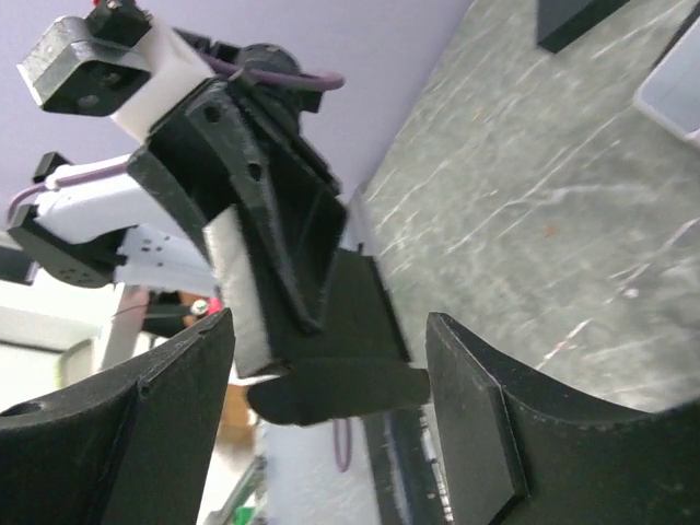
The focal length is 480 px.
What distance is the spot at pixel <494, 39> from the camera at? roughly 59.1 centimetres
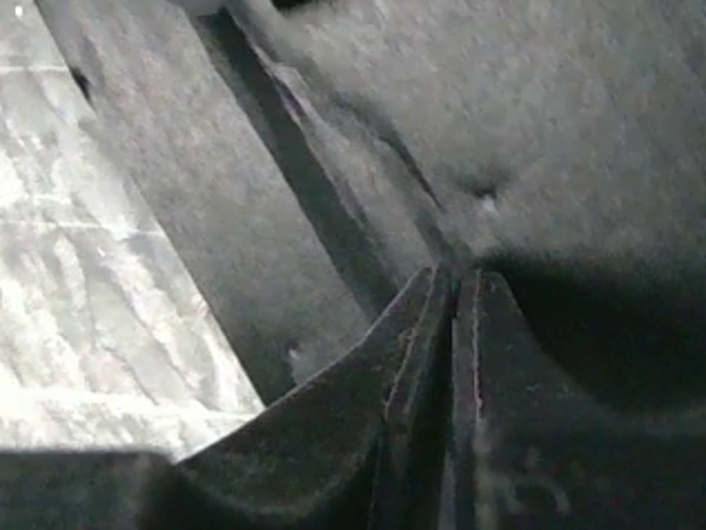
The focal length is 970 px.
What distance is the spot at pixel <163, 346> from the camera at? roughly 22.5 centimetres
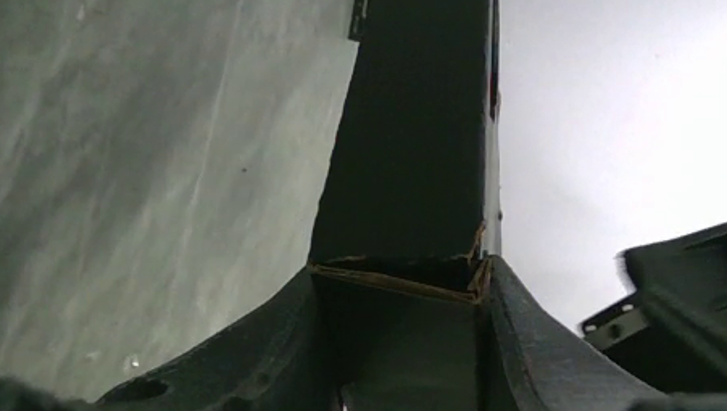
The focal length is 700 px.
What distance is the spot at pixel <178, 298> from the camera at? roughly 24.1 centimetres
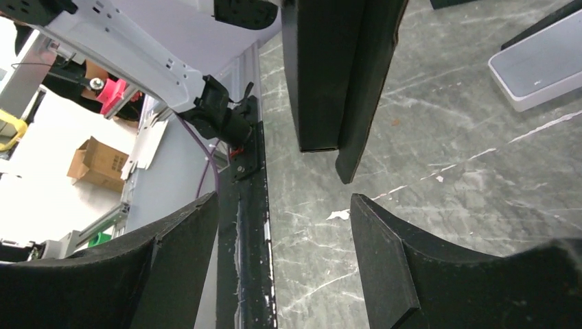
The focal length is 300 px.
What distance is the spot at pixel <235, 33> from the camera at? roughly 73.0 centimetres
